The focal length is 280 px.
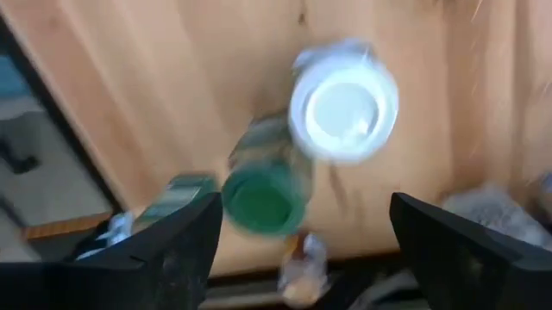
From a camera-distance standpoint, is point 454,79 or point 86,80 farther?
point 86,80

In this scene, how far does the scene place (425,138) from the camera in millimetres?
227

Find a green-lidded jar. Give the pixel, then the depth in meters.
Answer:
[262,191], 0.143 meters

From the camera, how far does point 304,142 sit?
0.127 meters

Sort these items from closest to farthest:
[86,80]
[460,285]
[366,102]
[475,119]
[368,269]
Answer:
[460,285]
[366,102]
[475,119]
[86,80]
[368,269]

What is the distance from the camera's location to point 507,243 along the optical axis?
0.065 meters

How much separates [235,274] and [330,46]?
26.3 cm

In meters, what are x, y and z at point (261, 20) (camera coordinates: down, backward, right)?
(-0.100, -0.203, -0.014)

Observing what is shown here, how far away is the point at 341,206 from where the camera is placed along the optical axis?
265 mm

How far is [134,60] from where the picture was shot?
0.228 metres

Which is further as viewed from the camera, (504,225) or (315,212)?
(315,212)

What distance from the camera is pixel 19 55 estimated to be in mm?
237

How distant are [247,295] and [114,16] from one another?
0.300m

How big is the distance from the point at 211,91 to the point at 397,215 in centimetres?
18.2

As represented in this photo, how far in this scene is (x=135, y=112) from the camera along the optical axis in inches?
9.79

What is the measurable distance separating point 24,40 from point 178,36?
0.442 ft

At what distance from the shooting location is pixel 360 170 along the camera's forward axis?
247mm

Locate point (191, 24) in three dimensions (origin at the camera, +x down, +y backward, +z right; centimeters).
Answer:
(-10.0, -21.1, -6.9)

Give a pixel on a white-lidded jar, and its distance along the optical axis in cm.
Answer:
(342, 102), 11.8 cm
